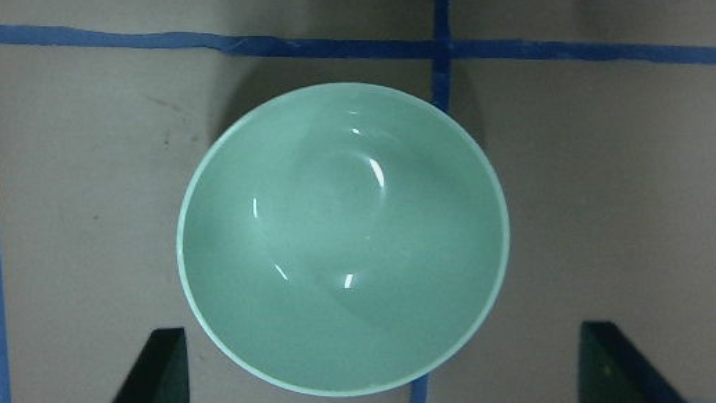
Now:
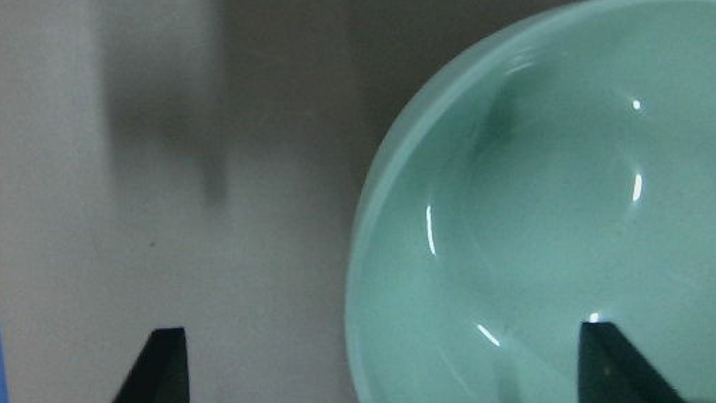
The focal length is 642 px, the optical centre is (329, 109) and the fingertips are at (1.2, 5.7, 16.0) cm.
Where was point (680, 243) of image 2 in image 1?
[406, 225]
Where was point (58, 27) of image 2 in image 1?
[42, 85]
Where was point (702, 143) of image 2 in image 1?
[427, 164]
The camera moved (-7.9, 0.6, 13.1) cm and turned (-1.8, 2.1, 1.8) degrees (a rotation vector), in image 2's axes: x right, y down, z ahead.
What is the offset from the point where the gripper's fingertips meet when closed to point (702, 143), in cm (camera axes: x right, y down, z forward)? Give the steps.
Match in image 1: (427, 164)
Lens distortion: small
With the camera's turn undone = (427, 164) rotated by (1.8, -2.1, -1.8) degrees = (404, 141)
Parallax in x = 404 − 702 = -298 px
Pixels from centre = 404 − 329 = 75 px
Depth = (focal length × move right − pixels from centre × move ahead) / parallax = (642 × (-7.9) − 75 × 13.1) / (-298) = (-5071.8 − 982.5) / (-298) = -6054.3 / (-298) = 20.3 cm
Right of the camera = (x − centre x) × depth / focal length = (702 − 329) × 20.3 / 642 = 11.8 cm
Down from the camera = (y − centre y) × depth / focal length = (143 − 109) × 20.3 / 642 = 1.1 cm
From the fingertips = (right, down, depth) − fingertips = (11.8, 1.1, 20.3) − (1.2, 5.7, 16.0) = (10.6, -4.6, 4.3) cm
Between the fingers? no
